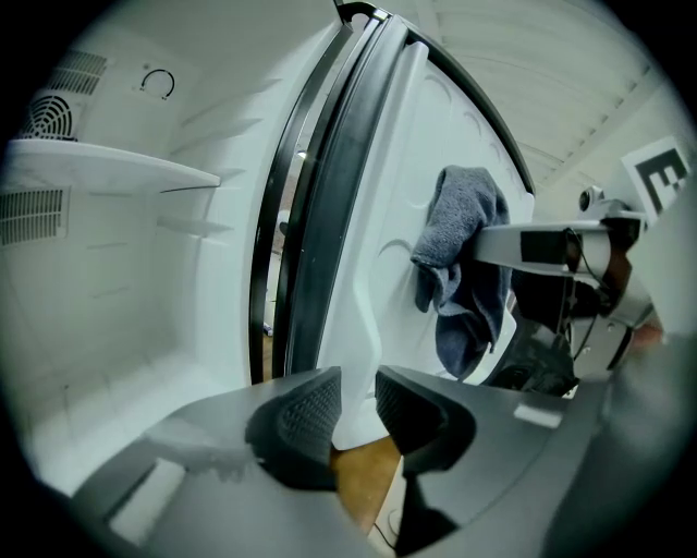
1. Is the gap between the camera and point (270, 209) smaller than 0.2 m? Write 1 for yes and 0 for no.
1
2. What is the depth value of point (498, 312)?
0.110 m
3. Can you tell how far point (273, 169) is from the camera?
0.094 m
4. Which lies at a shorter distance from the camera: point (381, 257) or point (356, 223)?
point (356, 223)
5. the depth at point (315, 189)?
0.084 m
